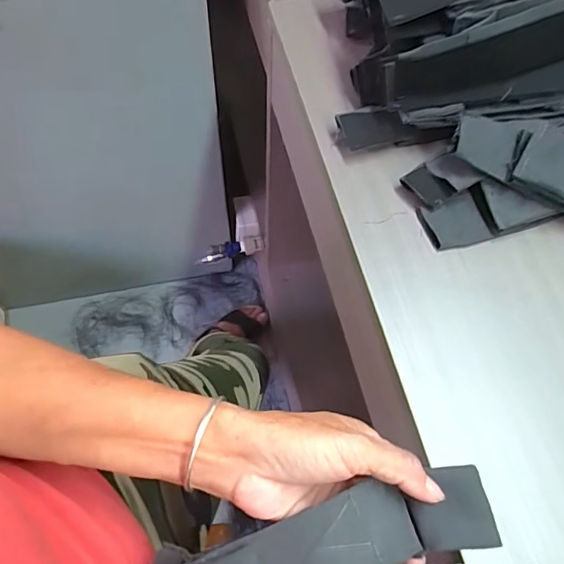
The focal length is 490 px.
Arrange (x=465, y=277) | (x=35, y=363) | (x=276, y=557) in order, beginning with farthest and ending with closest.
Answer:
(x=465, y=277), (x=35, y=363), (x=276, y=557)

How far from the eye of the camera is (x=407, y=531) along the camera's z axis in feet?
0.856

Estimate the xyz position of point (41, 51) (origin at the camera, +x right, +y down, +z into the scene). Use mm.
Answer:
(-354, -335, 735)

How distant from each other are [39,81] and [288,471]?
0.785 meters

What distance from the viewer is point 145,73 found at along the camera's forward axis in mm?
829

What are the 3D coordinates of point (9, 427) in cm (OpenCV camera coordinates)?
(-15.8, 8.5, 26.9)

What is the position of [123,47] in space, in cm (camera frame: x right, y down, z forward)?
(-24.2, -35.2, 76.5)

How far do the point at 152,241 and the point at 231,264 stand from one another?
0.209 metres

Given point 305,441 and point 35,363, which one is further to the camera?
point 35,363

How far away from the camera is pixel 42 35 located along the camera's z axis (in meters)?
0.711

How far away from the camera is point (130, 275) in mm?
1199

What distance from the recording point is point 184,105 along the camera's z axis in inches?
36.02

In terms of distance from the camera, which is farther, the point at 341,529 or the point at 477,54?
the point at 477,54

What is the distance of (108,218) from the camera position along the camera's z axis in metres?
1.094

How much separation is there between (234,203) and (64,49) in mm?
474

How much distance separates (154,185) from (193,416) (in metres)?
0.885

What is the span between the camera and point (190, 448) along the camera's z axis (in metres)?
0.259

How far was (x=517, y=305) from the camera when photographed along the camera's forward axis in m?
0.396

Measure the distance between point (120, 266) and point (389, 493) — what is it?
1.024 metres

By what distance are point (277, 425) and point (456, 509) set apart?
4.32 inches

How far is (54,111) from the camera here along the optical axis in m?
0.854

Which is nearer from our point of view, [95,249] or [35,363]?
[35,363]

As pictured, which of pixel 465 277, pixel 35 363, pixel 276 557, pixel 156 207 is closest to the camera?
pixel 276 557
